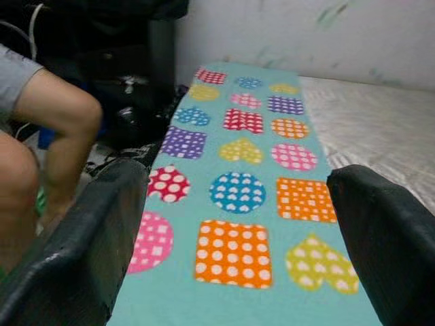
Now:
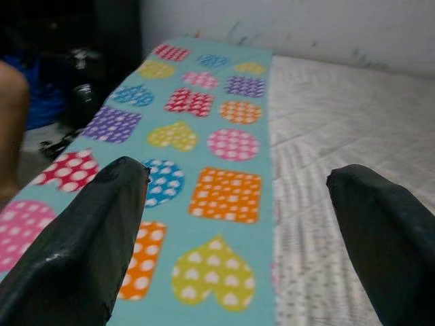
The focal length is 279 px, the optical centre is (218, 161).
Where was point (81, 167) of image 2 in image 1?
[173, 180]
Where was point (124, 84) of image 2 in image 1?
[181, 106]
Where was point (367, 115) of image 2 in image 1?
[397, 127]
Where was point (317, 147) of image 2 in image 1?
[365, 157]
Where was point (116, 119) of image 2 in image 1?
[185, 138]
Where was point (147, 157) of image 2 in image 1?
[226, 170]
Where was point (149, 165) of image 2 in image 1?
[230, 177]
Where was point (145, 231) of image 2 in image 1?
[249, 233]
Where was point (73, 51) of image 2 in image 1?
[123, 78]
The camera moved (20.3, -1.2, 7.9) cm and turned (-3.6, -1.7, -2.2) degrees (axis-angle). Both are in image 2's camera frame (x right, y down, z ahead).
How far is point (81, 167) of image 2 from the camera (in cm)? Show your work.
Match in image 1: (173, 180)
Lens distortion: small
Corrected for the turn = (173, 180) rotated by (3.6, 1.7, 2.2) degrees = (181, 161)
Disparity in x = 181 - 81 = 100 px
Pixels from centre = 181 - 218 = -37 px
Depth = (focal length * move right - pixels from centre * move ahead) / disparity = (279 * 20.3 - (-37) * 7.9) / 100 = (5663.7 - (-292.3)) / 100 = 5956 / 100 = 59.6 cm
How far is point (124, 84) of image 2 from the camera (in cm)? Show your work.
Match in image 1: (181, 106)
Lens distortion: small
Corrected for the turn = (181, 106) rotated by (3.6, 1.7, 2.2) degrees = (191, 87)
Disparity in x = 191 - 124 = 67 px
Pixels from centre = 191 - 218 = -27 px
Depth = (focal length * move right - pixels from centre * move ahead) / disparity = (279 * 20.3 - (-27) * 7.9) / 67 = (5663.7 - (-213.3)) / 67 = 5877 / 67 = 87.7 cm
